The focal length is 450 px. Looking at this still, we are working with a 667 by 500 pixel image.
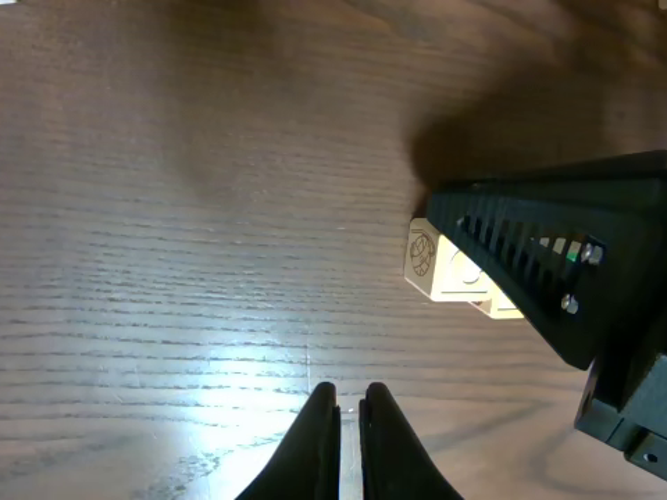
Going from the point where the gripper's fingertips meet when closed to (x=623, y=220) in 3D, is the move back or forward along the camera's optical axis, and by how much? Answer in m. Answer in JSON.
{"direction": "forward", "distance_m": 0.028}

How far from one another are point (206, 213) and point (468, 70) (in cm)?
13.0

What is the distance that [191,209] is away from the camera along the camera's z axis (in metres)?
0.18

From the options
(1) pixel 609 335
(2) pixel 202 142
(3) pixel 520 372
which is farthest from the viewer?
(3) pixel 520 372

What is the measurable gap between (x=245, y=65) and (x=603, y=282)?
148 millimetres

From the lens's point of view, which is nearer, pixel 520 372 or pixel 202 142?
pixel 202 142

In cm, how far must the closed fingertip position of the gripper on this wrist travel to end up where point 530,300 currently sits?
9.4

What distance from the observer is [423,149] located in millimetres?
202

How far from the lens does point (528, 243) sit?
159 mm

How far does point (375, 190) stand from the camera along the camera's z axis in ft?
0.66

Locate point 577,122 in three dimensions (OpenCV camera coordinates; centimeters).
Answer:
(12.1, -6.3, 21.8)

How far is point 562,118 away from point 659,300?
4.81 inches

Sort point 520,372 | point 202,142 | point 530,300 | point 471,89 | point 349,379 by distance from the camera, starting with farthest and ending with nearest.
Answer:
point 520,372, point 349,379, point 471,89, point 202,142, point 530,300

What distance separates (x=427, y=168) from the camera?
0.673 ft

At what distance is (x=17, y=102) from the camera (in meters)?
0.16

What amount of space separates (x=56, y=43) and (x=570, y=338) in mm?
205

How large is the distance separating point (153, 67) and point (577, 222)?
15.7 centimetres

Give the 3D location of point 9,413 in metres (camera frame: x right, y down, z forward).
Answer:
(-0.133, 0.067, 0.187)

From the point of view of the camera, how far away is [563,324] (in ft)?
0.49

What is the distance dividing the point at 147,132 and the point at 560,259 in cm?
15.7

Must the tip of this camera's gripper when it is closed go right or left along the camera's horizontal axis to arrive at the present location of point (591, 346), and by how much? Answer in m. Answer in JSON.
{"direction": "right", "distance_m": 0.082}

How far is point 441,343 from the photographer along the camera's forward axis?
230mm

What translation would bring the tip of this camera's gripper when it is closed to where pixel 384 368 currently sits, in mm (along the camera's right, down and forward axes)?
(24, 26, 131)

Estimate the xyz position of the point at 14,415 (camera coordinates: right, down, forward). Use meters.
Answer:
(-0.131, 0.068, 0.188)

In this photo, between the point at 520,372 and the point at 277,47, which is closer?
the point at 277,47

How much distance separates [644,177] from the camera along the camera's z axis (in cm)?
13.1

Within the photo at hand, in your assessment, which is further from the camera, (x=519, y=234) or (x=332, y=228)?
(x=332, y=228)
